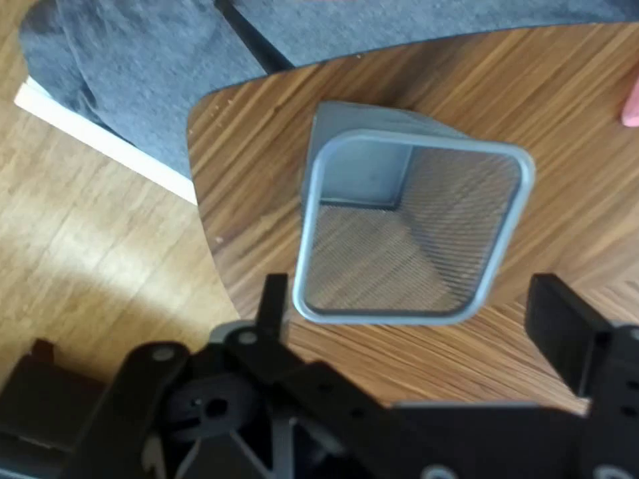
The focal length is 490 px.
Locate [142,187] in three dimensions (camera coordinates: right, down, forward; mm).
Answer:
(-477, -140, 1312)

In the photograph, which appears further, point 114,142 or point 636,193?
point 114,142

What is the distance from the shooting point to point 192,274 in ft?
4.842

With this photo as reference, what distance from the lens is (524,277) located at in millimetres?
402

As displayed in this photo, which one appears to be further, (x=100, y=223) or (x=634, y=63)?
(x=100, y=223)

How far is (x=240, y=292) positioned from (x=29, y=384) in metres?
1.392

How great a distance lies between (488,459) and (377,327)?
0.320 m

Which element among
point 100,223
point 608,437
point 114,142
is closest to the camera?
point 608,437

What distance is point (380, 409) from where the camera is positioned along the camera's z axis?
0.285ft

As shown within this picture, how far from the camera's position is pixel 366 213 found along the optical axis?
34.1 centimetres

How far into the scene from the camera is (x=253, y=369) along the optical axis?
106 mm

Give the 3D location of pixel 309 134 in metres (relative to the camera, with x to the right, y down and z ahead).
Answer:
(-0.006, -0.065, 0.301)

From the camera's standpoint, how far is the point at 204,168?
0.988ft

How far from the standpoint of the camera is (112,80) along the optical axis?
2.428ft

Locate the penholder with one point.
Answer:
[383, 319]

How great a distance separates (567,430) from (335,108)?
0.200m

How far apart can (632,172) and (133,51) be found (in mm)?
657

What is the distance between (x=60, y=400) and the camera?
1.457 metres
